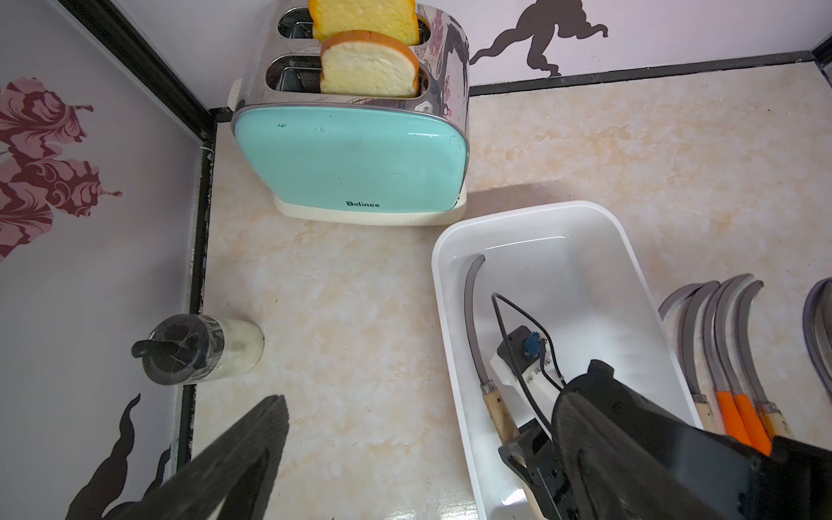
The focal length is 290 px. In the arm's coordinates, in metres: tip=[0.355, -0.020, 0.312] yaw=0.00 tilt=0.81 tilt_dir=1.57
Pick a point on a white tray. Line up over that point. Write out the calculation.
White tray: pixel (561, 264)
Going straight down, the gripper lands at: (417, 372)
Offset right in the image ≈ 0.207 m
Offset up in the image ≈ 0.134 m
Image right, in the arm's axes = (cos(yaw), sin(yaw)) = (cos(0.00), sin(0.00)) = (1.000, 0.000)
Image up, in the arm's axes = (-sin(yaw), cos(yaw)) = (0.000, 1.000)
Move = offset right × image right + offset up × image up = 0.207 × (1.000, 0.000) + 0.134 × (0.000, 1.000) = (0.207, 0.134) m
Goal = tip + move = (0.355, -0.020) + (0.207, 0.134) = (0.562, 0.114) m
Distance to move = √(0.207² + 0.134²) = 0.247 m
Lined up to begin with (within 0.02 m)? 0.247 ≥ 0.02, so no
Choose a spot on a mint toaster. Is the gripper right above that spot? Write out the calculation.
Mint toaster: pixel (353, 159)
Going straight down, the gripper lands at: (417, 372)
Offset right in the image ≈ -0.064 m
Offset up in the image ≈ 0.190 m
Image right, in the arm's axes = (cos(yaw), sin(yaw)) = (cos(0.00), sin(0.00)) = (1.000, 0.000)
Image up, in the arm's axes = (-sin(yaw), cos(yaw)) = (0.000, 1.000)
Move = offset right × image right + offset up × image up = -0.064 × (1.000, 0.000) + 0.190 × (0.000, 1.000) = (-0.064, 0.190) m
Goal = tip + move = (0.355, -0.020) + (-0.064, 0.190) = (0.291, 0.170) m
Distance to move = √((-0.064)² + 0.190²) = 0.200 m
Lined up (within 0.02 m)? 0.200 ≥ 0.02, so no
